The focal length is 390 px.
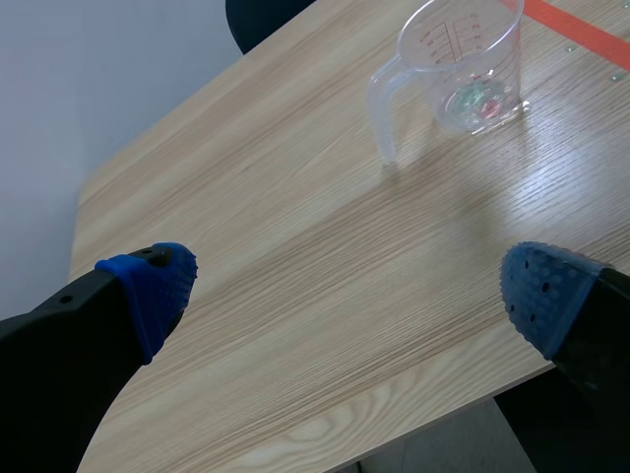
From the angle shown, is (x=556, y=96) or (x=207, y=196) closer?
(x=556, y=96)

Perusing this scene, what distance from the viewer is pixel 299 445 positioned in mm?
284

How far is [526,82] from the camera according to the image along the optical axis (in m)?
0.340

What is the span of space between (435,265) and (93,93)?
690mm

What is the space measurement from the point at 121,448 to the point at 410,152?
0.390 meters

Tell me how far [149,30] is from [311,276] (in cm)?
68.8

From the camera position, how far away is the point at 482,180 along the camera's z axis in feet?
1.033

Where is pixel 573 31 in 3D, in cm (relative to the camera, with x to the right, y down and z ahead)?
(22.7, -19.0, 34.0)

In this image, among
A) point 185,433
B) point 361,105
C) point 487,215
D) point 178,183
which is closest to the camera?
point 487,215

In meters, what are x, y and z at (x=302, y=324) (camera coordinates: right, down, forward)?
(-0.013, 0.069, 0.332)

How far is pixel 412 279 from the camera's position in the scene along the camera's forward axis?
304 mm

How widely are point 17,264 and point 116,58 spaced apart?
40.9 centimetres

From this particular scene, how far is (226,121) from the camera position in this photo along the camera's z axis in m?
0.548

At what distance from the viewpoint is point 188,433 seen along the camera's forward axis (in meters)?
0.333

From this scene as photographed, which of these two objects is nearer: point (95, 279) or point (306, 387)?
point (95, 279)

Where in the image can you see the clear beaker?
(463, 69)

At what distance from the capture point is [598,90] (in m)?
0.304

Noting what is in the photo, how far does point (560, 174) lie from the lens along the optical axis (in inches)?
11.29
